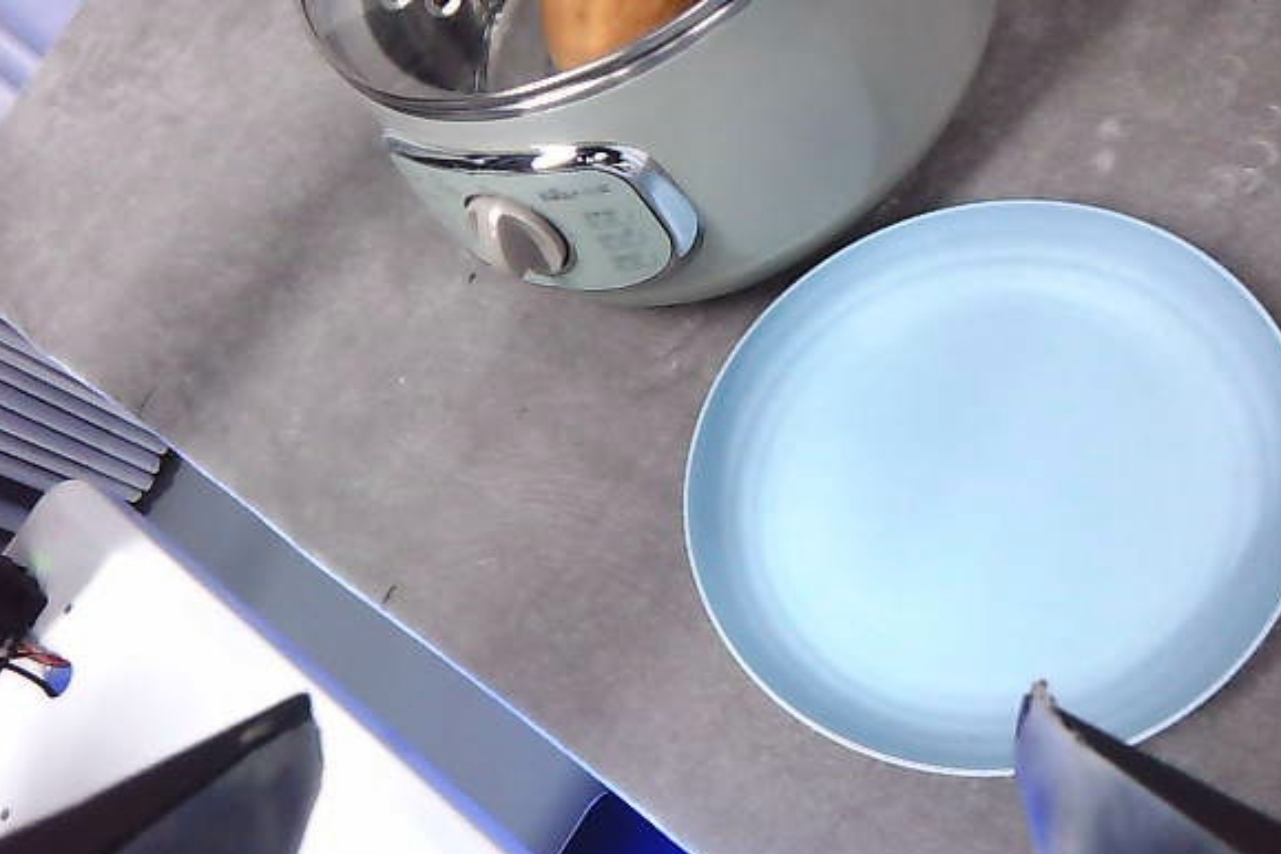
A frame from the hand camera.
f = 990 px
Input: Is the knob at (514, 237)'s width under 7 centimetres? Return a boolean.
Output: True
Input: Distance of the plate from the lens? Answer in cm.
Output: I'd say 34.6 centimetres.
